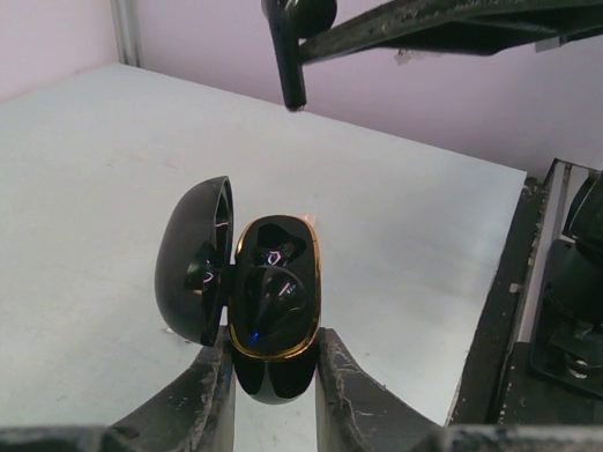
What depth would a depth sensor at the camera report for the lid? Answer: 115 millimetres
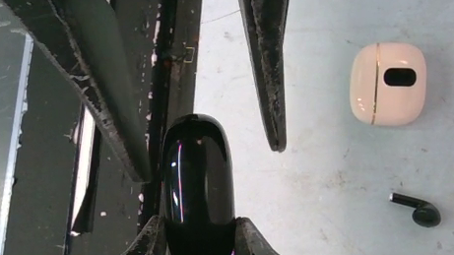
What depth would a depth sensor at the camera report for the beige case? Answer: 261 millimetres
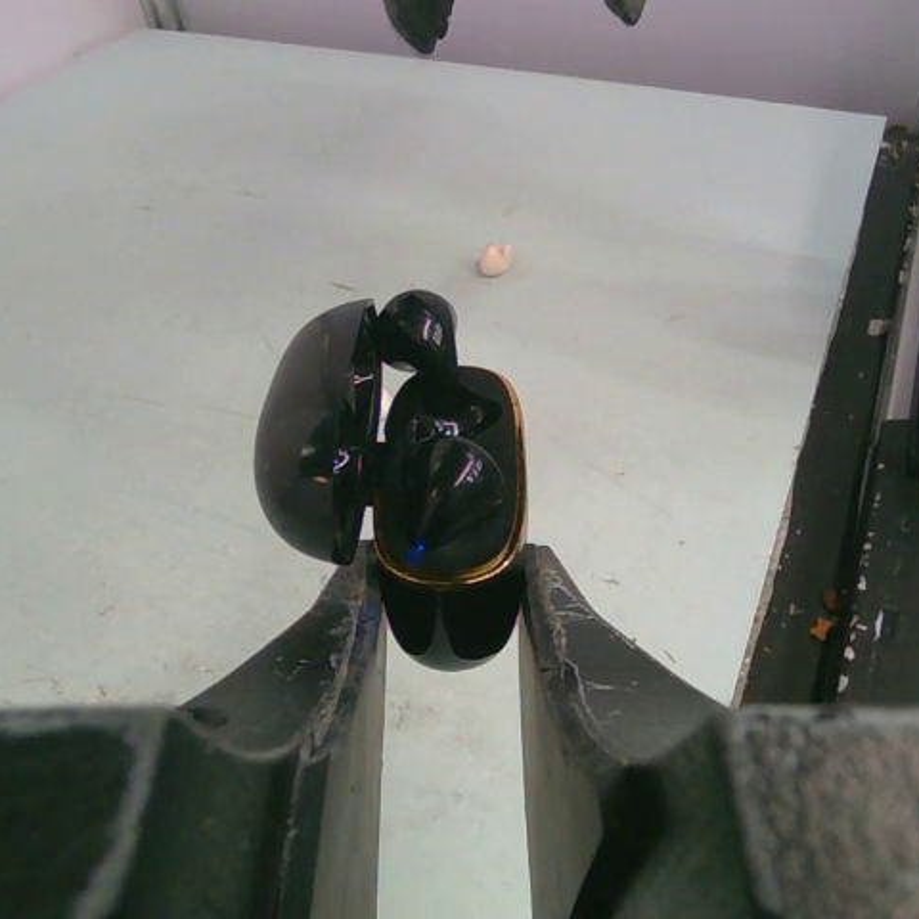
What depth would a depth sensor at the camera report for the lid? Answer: 115 millimetres
